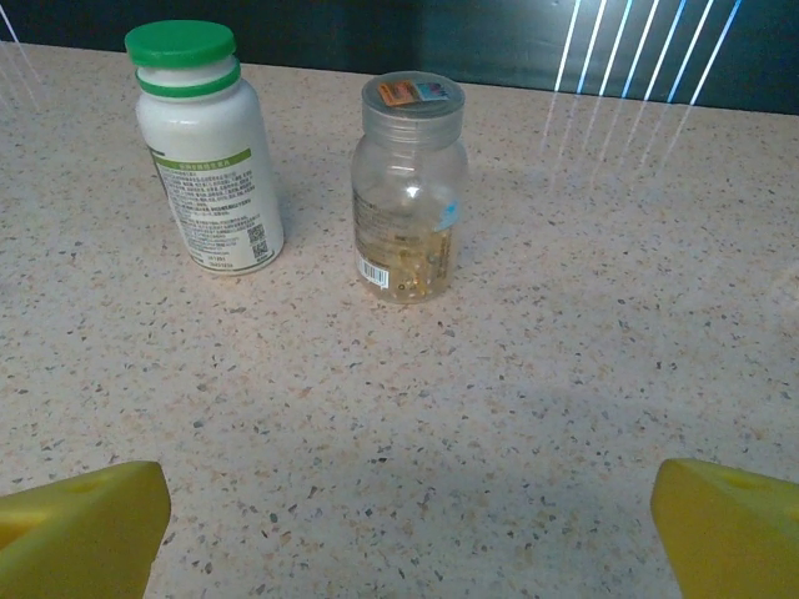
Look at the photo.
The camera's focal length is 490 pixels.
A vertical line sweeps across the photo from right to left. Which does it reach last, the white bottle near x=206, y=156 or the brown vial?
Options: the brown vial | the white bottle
the white bottle

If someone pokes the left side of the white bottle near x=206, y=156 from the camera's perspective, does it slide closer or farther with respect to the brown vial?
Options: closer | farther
closer

